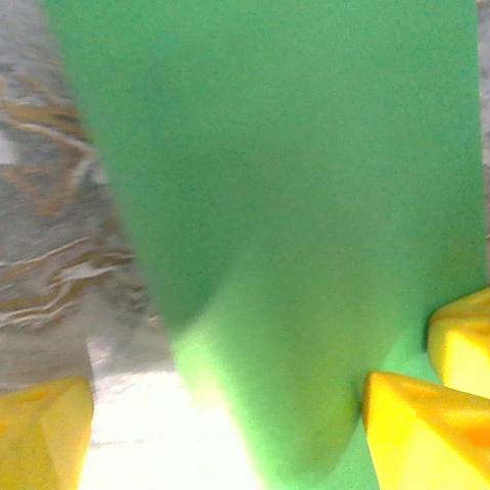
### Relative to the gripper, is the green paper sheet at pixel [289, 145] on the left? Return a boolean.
false

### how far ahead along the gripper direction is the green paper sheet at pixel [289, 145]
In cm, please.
1.9 cm

